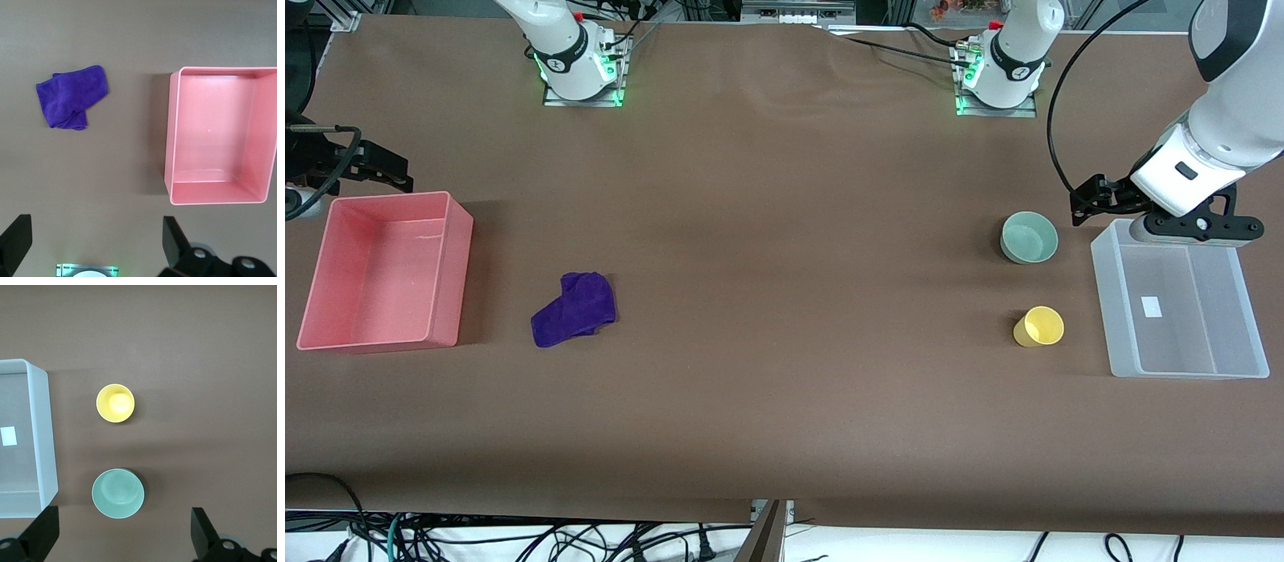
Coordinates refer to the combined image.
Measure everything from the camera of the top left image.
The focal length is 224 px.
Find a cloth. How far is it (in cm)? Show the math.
Position in the image: (72, 96)
Opposite edges: (41, 107), (106, 93)
Apparent size = sqrt((106 - 41)**2 + (107 - 93)**2) = 66 px
Actual size ~ 16.8 cm
Depth = focal length * actual size / apparent size = 224 * 16.8 / 66 = 57.0 cm
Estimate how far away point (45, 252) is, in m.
0.689
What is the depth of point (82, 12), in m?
0.516
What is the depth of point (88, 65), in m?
0.548
